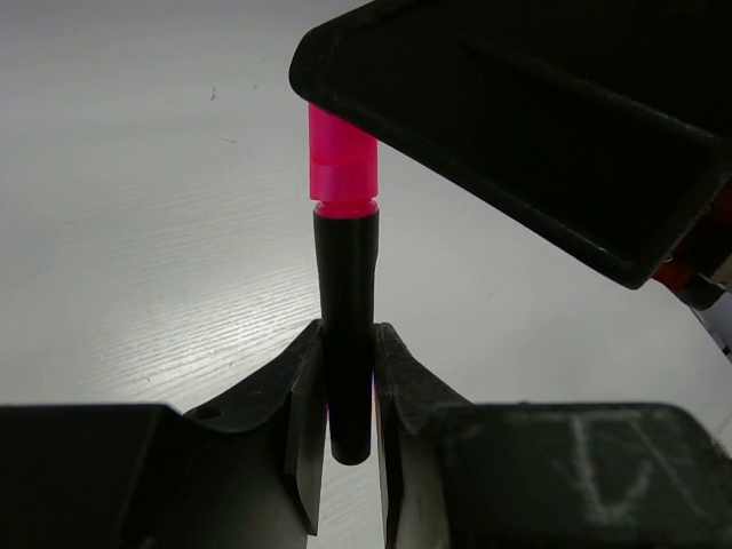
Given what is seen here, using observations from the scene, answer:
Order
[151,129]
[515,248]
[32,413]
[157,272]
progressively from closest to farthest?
[32,413] < [157,272] < [151,129] < [515,248]

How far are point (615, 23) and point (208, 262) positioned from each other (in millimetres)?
299

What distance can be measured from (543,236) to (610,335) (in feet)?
1.486

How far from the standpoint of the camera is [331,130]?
10.4 centimetres

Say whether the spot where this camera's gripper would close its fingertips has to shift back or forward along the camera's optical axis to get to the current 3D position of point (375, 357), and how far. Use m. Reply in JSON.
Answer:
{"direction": "back", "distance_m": 0.042}

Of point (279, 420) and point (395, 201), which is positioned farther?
point (395, 201)

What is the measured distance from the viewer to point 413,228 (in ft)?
1.402

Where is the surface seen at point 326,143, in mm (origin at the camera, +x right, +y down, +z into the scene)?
(-10, -32, 106)

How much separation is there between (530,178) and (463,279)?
0.345 meters

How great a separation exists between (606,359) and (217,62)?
483 millimetres

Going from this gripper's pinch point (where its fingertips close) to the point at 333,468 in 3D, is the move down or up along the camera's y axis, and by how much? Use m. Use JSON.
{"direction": "down", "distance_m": 0.026}

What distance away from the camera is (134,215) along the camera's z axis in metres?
0.320

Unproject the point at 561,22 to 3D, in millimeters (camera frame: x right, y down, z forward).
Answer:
(34, -46, 79)

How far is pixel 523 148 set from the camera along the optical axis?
84mm

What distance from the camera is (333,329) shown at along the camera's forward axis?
0.121 m

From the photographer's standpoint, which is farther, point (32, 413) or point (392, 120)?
point (392, 120)

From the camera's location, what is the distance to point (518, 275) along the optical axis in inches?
18.01

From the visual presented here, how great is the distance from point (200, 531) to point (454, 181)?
0.075 m

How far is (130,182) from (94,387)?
153mm

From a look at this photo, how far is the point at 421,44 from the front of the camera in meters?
0.088

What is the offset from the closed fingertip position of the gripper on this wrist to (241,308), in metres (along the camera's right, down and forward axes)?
(-0.086, 0.003, 0.172)

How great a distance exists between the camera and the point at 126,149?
342 millimetres

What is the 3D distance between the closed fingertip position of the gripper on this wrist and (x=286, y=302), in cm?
19.6

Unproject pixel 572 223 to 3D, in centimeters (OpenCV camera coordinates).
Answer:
(3.7, -1.0, 8.0)

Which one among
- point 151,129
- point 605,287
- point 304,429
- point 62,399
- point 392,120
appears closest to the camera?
point 304,429

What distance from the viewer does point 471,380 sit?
37.4 cm

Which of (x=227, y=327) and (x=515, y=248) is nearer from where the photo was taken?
(x=227, y=327)
